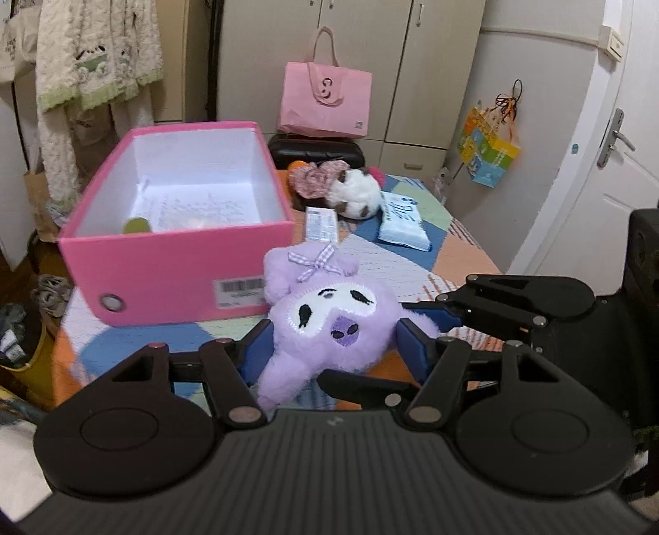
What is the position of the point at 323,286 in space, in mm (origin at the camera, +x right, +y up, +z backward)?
(-5, -17, -164)

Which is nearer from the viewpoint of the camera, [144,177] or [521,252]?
[144,177]

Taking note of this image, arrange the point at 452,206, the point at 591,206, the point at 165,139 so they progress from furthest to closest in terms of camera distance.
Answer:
1. the point at 452,206
2. the point at 591,206
3. the point at 165,139

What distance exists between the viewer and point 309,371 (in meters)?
0.135

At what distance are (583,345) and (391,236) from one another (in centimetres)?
31.2

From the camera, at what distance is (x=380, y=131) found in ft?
3.950

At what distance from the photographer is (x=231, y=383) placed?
0.241 feet

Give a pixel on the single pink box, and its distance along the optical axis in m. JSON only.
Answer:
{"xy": [177, 264], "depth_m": 0.219}

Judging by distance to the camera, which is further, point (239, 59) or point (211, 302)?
point (239, 59)

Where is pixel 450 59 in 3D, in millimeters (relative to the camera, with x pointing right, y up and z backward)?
(490, 817, -1027)

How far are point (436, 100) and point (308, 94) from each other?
57.5 centimetres

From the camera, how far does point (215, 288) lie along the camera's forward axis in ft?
0.813

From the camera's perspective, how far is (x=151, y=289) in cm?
22.7

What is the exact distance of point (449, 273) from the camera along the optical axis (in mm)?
388

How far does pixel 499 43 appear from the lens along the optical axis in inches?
35.02

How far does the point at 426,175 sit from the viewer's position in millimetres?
1396

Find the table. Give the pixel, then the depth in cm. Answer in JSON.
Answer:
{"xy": [453, 251], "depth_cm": 43.1}

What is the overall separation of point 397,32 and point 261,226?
1.127 metres

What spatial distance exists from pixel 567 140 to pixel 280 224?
90.3 cm
